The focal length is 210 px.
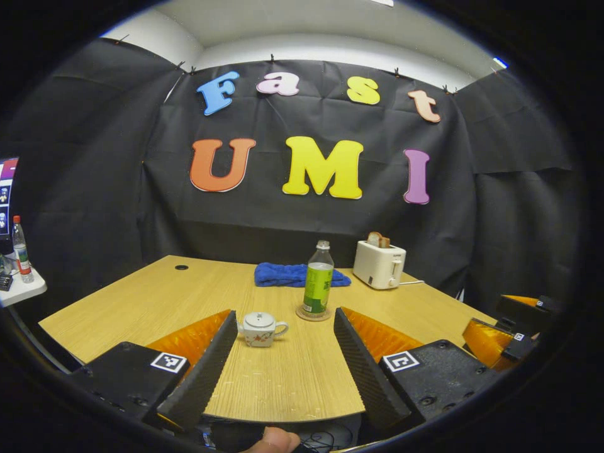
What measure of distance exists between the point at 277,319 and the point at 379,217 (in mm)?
632

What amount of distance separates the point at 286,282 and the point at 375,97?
3.607ft

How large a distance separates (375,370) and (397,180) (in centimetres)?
88.9

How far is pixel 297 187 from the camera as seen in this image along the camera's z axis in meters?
0.829

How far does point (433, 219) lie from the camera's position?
2.706 feet

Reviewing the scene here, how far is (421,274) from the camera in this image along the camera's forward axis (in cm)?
83.3

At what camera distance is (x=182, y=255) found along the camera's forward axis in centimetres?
81.4

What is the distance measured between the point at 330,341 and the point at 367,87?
1257 millimetres

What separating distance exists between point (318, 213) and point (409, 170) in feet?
1.592

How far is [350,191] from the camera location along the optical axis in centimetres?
83.0

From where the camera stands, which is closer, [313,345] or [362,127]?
[313,345]

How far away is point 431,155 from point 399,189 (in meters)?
0.305

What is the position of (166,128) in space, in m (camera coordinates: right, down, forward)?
(-0.688, -0.596, 0.750)

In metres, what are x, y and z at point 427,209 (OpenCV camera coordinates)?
(0.601, -0.092, 0.822)

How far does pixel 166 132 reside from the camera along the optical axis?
29.60 inches

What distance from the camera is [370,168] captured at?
0.827 metres

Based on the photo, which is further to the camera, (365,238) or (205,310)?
(365,238)

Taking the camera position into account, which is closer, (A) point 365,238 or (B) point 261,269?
(B) point 261,269

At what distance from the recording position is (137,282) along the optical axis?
0.447m

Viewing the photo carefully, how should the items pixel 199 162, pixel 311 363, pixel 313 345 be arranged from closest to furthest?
pixel 311 363
pixel 313 345
pixel 199 162

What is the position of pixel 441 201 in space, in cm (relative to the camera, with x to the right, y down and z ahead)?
(69.4, -14.1, 81.1)

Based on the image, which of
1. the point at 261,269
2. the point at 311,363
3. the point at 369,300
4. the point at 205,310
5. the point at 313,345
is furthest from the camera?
the point at 261,269

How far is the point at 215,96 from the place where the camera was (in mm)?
805
